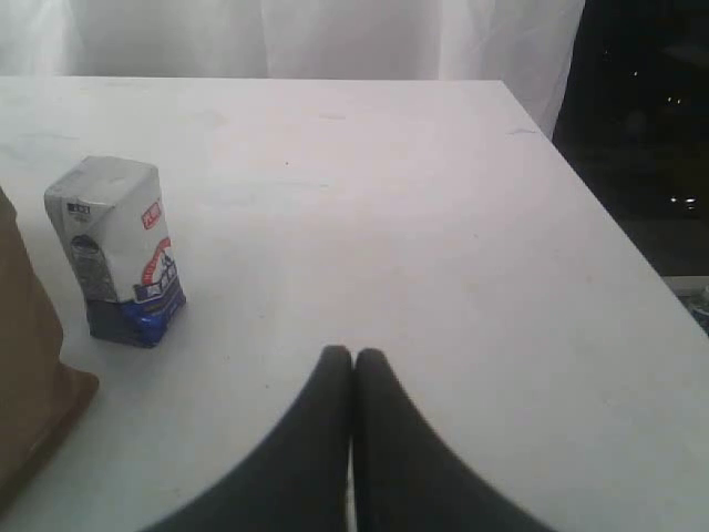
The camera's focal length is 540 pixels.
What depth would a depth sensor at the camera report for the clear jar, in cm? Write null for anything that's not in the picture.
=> null
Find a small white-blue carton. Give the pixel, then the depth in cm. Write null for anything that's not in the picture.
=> (119, 249), 29.5 cm
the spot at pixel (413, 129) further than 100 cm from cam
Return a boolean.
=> False
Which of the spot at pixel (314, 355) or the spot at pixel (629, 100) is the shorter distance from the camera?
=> The spot at pixel (314, 355).
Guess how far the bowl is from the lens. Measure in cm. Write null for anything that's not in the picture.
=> null
